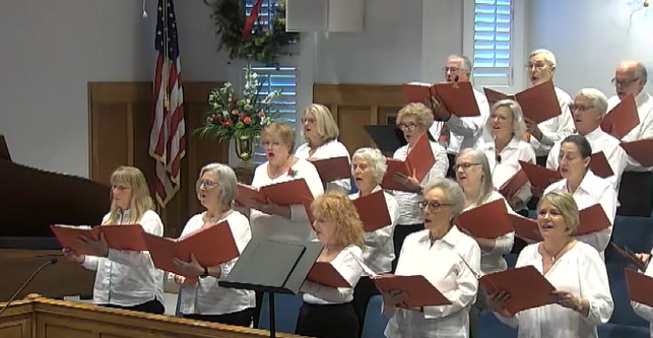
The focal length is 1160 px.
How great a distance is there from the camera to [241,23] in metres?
9.76

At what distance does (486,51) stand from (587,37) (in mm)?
770

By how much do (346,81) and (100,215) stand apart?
119 inches

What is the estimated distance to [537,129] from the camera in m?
6.42

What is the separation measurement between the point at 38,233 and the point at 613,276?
11.1ft

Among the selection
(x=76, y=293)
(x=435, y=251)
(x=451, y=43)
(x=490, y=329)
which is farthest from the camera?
(x=451, y=43)

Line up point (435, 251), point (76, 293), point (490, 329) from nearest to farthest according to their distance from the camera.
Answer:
point (435, 251)
point (490, 329)
point (76, 293)

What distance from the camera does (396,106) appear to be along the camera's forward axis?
8927 mm

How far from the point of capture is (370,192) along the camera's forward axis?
5.53m

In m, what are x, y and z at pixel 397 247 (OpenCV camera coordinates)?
(0.38, 0.42, 6.17)

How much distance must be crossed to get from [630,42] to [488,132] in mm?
2755

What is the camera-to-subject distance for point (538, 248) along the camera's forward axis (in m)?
4.40

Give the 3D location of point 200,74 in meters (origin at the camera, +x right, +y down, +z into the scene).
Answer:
(-1.13, -0.85, 10.41)

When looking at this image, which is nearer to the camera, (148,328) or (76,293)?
(148,328)

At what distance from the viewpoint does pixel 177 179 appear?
33.2 feet

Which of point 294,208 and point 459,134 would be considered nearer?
point 294,208

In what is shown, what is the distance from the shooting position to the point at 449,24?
8.81 metres

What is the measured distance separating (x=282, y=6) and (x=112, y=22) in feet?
5.05

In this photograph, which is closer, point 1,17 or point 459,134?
point 459,134

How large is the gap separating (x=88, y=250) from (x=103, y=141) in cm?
471

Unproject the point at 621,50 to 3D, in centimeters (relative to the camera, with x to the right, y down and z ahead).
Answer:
(220, -89, 867)

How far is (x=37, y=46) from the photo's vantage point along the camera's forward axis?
9.22 metres

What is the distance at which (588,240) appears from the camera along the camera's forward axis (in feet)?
16.7
